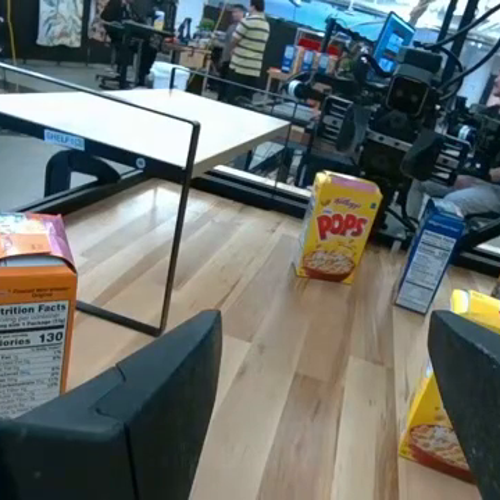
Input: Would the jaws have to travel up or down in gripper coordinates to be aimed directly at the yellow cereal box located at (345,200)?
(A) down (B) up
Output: A
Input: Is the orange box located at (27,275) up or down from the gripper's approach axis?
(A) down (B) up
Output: A
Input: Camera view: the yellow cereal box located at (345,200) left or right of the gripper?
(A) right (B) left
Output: A
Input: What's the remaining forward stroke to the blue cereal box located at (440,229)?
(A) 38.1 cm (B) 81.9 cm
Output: A
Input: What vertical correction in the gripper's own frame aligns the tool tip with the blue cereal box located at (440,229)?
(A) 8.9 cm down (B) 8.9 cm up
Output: A
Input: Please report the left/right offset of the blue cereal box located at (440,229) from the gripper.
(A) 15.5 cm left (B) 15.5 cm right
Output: B
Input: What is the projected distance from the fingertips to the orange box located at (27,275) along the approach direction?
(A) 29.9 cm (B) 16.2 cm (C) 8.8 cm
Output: C
